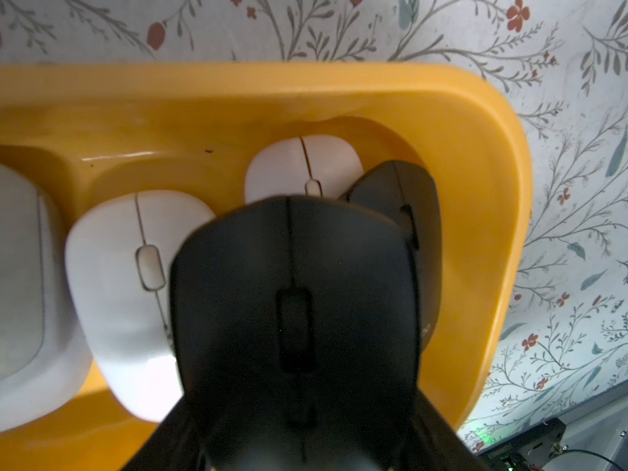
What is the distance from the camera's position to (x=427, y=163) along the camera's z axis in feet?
0.370

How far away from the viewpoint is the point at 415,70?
6.4cm

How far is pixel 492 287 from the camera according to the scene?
0.348 ft

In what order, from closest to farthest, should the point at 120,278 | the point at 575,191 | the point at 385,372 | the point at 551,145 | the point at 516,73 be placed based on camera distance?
the point at 385,372, the point at 120,278, the point at 516,73, the point at 551,145, the point at 575,191

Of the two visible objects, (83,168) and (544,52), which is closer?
(83,168)

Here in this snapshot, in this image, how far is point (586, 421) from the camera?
0.371 metres

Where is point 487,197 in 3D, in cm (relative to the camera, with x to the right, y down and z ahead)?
(6.2, -1.3, 9.8)

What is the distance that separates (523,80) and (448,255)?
0.374 ft

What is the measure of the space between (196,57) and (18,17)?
5.4 centimetres

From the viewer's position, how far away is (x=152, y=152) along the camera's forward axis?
0.101 m

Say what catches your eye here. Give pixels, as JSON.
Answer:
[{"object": "black mouse", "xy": [293, 305]}]

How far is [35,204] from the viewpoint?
8.0 cm

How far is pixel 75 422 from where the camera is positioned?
122 mm

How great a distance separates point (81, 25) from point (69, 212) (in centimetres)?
6.2

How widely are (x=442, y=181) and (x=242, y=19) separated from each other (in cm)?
9.9

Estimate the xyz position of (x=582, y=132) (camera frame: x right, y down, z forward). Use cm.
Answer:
(17.7, -6.4, 18.7)

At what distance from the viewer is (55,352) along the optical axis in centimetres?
8.5

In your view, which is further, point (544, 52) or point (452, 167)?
point (544, 52)
